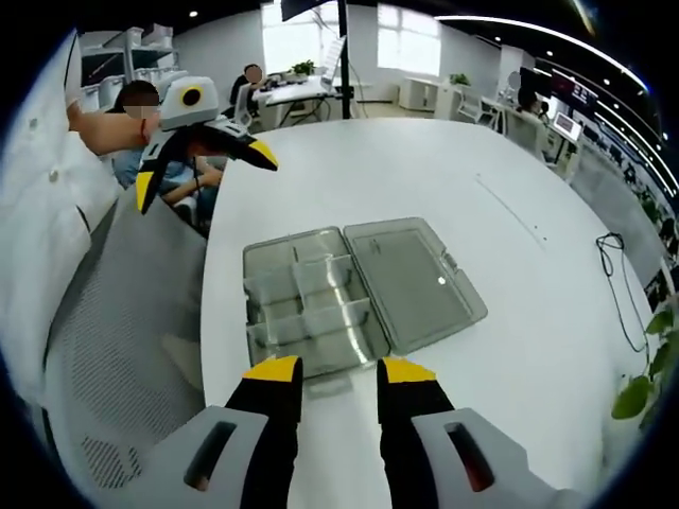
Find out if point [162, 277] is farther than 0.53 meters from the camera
No

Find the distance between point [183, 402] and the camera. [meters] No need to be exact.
The depth is 0.15 meters.

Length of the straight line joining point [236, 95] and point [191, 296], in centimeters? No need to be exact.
roughly 335 centimeters

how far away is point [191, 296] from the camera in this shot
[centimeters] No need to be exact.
I'd estimate 25 centimeters.

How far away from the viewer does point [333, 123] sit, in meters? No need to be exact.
I'd say 0.67 meters.

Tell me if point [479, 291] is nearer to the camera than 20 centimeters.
No

